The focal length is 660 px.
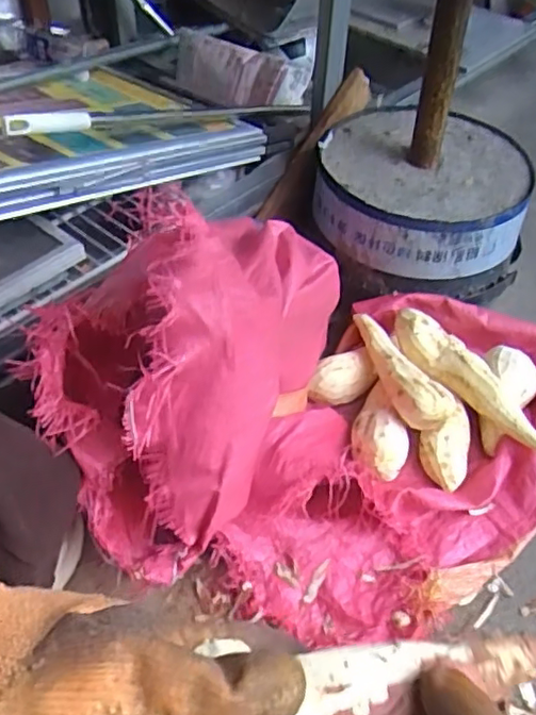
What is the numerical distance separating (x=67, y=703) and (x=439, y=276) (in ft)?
2.859

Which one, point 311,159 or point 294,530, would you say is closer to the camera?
point 294,530

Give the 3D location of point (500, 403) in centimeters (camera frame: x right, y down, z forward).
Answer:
(30.7, 6.1, 86.9)

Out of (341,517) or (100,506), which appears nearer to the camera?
(100,506)

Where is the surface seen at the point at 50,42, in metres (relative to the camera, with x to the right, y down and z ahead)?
(-0.409, -0.595, 1.249)

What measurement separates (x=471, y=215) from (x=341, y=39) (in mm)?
395

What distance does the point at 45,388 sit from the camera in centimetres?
61.9

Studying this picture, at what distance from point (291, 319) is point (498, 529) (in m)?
0.371

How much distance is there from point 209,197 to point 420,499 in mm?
561

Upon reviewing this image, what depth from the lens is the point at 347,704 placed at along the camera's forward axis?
26.2 centimetres

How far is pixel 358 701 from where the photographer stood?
0.263 meters

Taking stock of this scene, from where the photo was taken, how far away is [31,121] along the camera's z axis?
0.776 metres

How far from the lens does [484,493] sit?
0.837 meters

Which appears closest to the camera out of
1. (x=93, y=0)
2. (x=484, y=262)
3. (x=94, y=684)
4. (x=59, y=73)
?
(x=94, y=684)

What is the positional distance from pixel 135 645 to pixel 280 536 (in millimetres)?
552

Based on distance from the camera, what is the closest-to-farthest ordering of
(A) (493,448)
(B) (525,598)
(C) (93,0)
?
(B) (525,598)
(A) (493,448)
(C) (93,0)

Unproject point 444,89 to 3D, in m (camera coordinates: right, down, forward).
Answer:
(0.253, -0.383, 0.935)

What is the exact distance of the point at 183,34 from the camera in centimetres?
129.3

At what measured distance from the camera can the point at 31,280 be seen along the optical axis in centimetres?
87.8

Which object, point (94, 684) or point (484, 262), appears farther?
point (484, 262)

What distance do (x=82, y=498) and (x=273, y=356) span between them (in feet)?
0.831

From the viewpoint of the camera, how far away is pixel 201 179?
101.6 centimetres

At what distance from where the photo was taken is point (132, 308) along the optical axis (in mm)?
625
